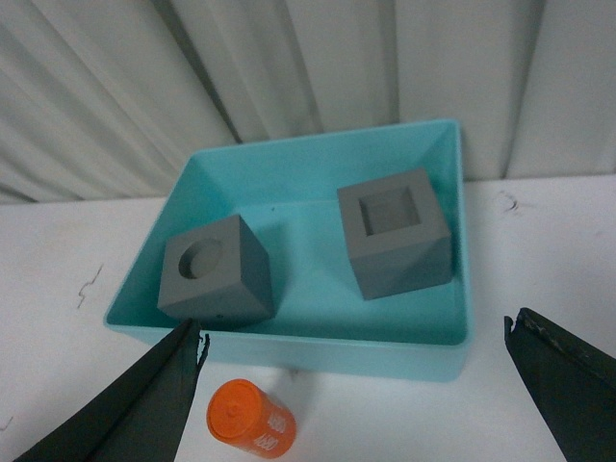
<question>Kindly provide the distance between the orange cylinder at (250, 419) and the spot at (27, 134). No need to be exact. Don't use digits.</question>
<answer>fifty-three centimetres</answer>
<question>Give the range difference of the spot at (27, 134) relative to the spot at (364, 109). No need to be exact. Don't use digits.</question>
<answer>fifteen centimetres</answer>
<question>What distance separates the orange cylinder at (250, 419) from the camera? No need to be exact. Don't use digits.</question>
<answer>twenty-eight centimetres</answer>
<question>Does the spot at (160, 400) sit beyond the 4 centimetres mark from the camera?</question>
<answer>yes</answer>
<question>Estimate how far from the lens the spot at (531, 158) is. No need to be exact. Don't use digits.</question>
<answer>forty-one centimetres</answer>
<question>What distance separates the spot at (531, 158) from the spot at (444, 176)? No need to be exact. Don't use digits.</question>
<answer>ten centimetres</answer>
